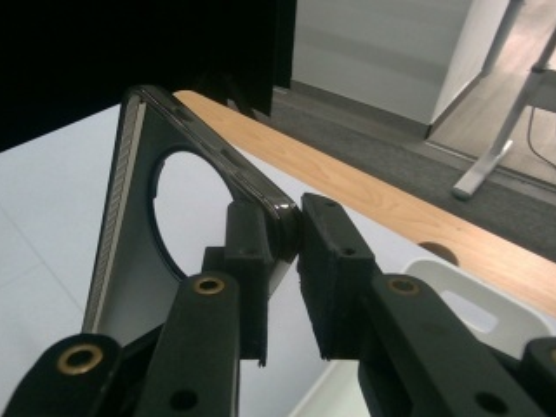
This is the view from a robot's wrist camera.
Prompt: From the camera, how far is the case located at (139, 216)? No need to be exact. Reply in plain English.
Response: Maybe 154 millimeters.

Prompt: Pick the farther one: point (162, 148) or point (317, 52). Reply in plain English.
Response: Point (317, 52) is the farther one.

Prompt: Find the distance between point (164, 280) and the camera. No need to be exact. Reply in plain English.
Response: The depth is 160 millimeters.

Prompt: Which one is farther, camera-wise: point (172, 73) or point (386, 228)? Reply in plain English.
Response: Looks like point (172, 73).

Prompt: Given point (452, 75) and point (138, 231), return the one farther from the camera. Reply in plain English.
Response: Point (452, 75), it's more distant.

Prompt: Estimate, in the real 3D scene, the distance from the case located at (139, 216) to point (172, 73). No need to be exact. Reply in plain English.
Response: About 1409 millimeters, straight-line.

